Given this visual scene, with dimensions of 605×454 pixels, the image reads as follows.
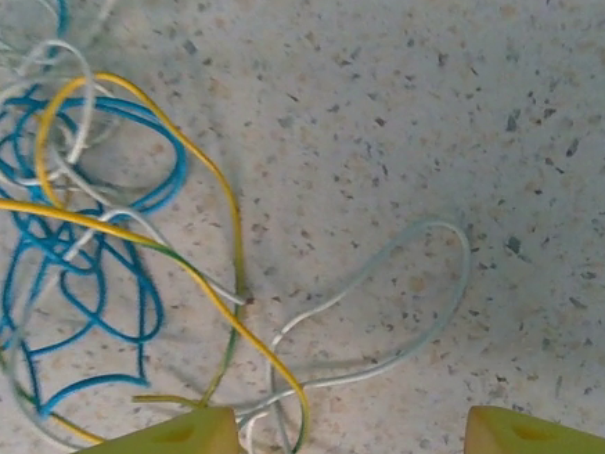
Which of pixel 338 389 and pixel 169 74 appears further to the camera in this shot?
pixel 169 74

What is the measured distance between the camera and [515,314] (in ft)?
0.442

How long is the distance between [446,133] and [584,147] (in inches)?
1.37

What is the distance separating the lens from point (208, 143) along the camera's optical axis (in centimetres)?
16.6

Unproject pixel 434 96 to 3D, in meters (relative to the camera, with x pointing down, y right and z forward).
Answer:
(-0.035, 0.035, 0.144)

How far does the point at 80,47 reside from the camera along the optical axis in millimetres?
183

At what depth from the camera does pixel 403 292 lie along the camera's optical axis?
145 mm

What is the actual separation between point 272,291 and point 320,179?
35mm

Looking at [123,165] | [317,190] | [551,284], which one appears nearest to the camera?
[551,284]

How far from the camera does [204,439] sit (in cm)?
7.9

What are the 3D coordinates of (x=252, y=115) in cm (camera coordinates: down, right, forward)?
(-3.3, -1.4, 16.1)

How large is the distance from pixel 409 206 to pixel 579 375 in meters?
0.060

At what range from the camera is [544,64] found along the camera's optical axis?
13.5cm

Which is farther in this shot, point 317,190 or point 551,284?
point 317,190

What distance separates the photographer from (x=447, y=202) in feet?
0.464

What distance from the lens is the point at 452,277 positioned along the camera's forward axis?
14.0cm

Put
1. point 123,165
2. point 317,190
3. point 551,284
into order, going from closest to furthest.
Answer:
point 551,284
point 317,190
point 123,165

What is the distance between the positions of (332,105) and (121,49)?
7.4cm

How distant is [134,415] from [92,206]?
67mm

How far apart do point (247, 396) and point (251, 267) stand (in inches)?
1.48

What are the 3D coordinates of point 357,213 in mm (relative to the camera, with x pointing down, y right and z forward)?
(-4, 15, 150)

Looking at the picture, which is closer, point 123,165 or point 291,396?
point 291,396

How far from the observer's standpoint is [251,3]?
0.163 m
